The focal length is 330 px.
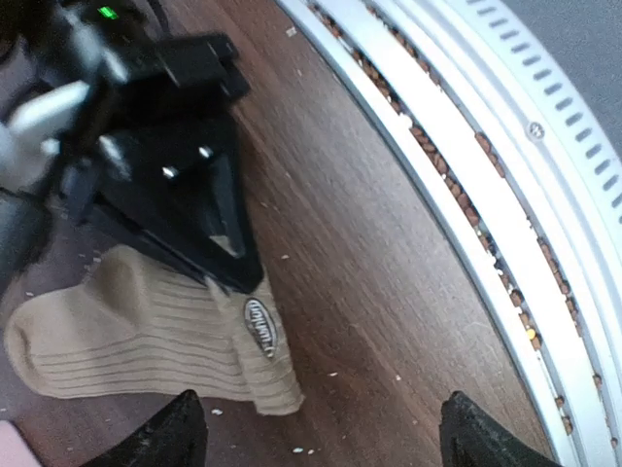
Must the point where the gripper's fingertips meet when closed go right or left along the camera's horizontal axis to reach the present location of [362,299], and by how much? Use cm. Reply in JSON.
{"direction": "right", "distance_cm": 2.0}

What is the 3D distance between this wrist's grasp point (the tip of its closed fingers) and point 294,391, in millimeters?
51

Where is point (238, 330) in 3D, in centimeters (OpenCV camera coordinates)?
(-3.6, 3.9, 13.8)

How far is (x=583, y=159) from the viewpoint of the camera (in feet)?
0.473

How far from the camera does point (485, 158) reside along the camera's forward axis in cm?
15.4

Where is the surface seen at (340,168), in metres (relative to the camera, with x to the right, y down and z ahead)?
(0.011, -0.038, 0.164)

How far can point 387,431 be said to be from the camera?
152 mm

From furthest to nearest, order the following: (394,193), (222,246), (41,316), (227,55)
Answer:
(41,316) → (394,193) → (222,246) → (227,55)

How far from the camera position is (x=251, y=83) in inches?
6.84

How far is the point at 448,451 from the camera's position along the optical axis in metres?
0.081

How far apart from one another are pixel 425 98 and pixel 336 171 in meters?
0.065

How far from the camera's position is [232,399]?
16.2cm

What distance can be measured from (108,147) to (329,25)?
14.9cm

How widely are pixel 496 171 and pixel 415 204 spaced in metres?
0.049

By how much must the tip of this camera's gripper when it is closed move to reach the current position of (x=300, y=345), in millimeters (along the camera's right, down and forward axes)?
(-11, -1, 67)

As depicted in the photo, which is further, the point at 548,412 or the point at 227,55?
the point at 548,412

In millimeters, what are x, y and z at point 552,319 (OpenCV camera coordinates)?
(127, 42, 144)

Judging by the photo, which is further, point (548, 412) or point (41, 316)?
point (41, 316)

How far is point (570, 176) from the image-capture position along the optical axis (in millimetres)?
145

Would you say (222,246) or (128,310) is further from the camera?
(128,310)

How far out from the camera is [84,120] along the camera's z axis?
0.297 ft

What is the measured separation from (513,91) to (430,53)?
0.054 meters

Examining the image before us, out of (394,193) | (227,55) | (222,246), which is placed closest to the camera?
(227,55)

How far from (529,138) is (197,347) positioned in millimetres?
218

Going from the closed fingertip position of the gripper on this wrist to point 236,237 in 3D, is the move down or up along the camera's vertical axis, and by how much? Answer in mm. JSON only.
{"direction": "up", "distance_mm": 55}

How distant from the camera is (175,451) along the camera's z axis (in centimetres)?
7.0

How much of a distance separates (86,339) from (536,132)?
1.012ft
